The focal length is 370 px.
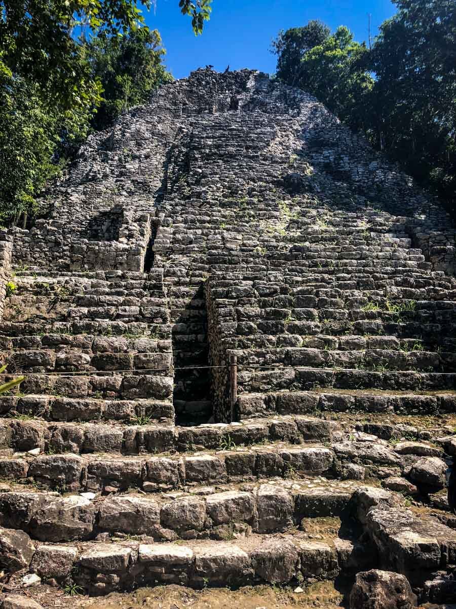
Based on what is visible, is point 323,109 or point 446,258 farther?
point 323,109

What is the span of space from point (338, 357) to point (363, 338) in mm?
526

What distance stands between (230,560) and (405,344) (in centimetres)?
355

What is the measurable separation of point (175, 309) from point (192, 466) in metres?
3.28

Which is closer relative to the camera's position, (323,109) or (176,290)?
(176,290)

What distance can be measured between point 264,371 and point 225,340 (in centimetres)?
68

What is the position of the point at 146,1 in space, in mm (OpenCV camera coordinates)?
(-1233, -4584, 5613)

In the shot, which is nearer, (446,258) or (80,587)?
(80,587)

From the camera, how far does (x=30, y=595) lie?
8.07 ft

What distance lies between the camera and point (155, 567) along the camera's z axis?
8.71ft

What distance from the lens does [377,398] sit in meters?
4.21

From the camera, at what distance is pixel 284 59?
1169 inches

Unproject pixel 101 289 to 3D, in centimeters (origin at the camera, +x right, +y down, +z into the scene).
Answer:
(-191, -23, 559)

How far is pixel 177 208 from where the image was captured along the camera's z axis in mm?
10086

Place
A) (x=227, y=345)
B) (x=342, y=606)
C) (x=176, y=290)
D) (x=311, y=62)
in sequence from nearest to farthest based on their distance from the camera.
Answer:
(x=342, y=606) < (x=227, y=345) < (x=176, y=290) < (x=311, y=62)

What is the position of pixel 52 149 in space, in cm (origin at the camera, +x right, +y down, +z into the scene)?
(-837, -737, 1769)

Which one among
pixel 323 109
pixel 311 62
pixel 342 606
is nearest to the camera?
pixel 342 606

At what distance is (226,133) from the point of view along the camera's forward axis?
1491 cm

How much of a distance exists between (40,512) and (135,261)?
17.4 feet

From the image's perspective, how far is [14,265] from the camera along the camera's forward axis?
6.80m

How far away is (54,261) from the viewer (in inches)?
307

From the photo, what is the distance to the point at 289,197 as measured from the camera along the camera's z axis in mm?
11516

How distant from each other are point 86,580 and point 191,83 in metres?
23.2
